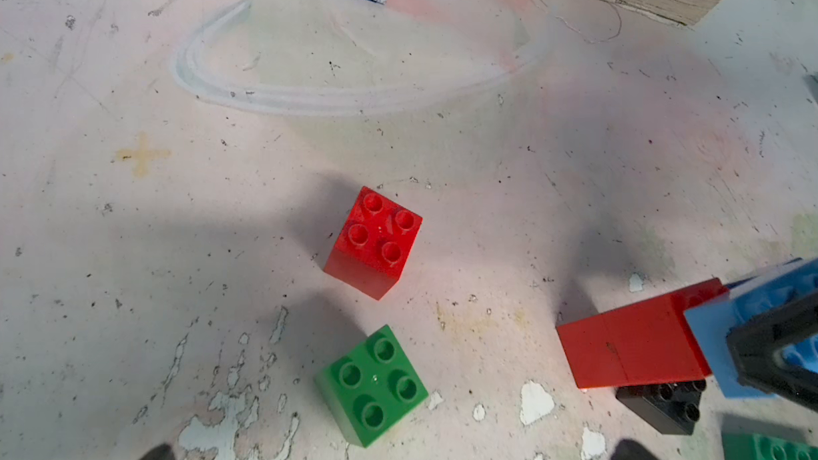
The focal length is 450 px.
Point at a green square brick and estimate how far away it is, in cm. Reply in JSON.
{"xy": [370, 387], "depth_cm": 17.7}
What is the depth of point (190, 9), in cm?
26.7
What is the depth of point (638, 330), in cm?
19.4
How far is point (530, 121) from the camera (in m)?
0.30
